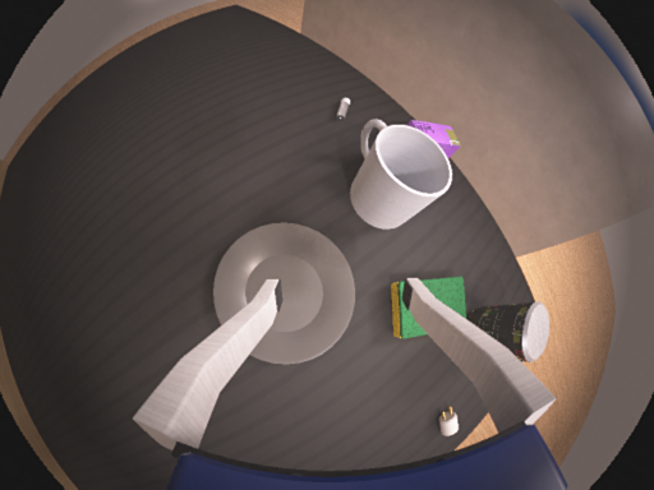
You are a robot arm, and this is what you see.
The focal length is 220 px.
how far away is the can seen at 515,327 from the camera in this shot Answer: ~17.5 centimeters.
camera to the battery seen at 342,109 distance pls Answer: ~30.7 centimeters.
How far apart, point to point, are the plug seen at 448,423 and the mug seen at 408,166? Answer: ~35.6 centimeters.
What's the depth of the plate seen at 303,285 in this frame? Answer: ~24.2 centimeters.
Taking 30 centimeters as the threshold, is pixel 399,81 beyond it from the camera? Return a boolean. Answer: True
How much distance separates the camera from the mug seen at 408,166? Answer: ~26.6 centimeters.
